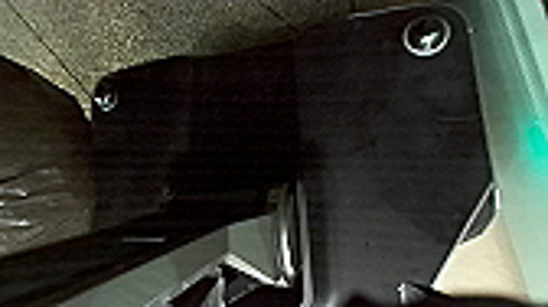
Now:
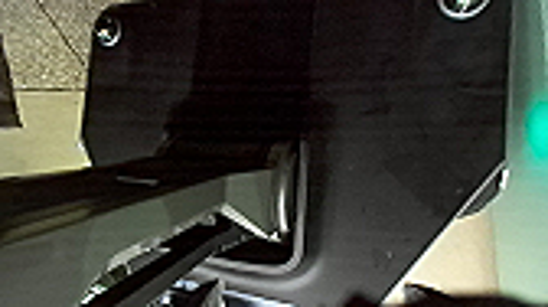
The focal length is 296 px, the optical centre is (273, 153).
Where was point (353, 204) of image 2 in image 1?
[355, 239]
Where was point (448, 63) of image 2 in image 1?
[423, 96]
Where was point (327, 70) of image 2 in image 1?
[313, 113]
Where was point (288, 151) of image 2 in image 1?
[286, 193]
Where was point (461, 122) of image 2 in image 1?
[445, 148]
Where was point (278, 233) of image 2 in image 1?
[285, 278]
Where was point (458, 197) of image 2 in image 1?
[456, 223]
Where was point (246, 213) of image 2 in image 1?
[251, 261]
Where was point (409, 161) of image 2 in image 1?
[403, 191]
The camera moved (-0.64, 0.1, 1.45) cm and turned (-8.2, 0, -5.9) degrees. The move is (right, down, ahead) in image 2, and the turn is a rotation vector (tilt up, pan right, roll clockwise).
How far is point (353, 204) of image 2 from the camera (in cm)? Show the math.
In image 1: (355, 239)
Lens distortion: small
Corrected for the turn = (355, 239) rotated by (8.2, 0, 5.9) degrees = (346, 202)
Disparity in x = 346 - 353 = -7 px, too small to triangulate
Estimated depth ≈ 39.6 cm
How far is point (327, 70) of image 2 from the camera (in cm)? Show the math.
In image 1: (313, 113)
Lens distortion: small
Corrected for the turn = (313, 113) rotated by (8.2, 0, 5.9) degrees = (320, 73)
Disparity in x = 320 - 327 = -7 px, too small to triangulate
Estimated depth ≈ 40.8 cm
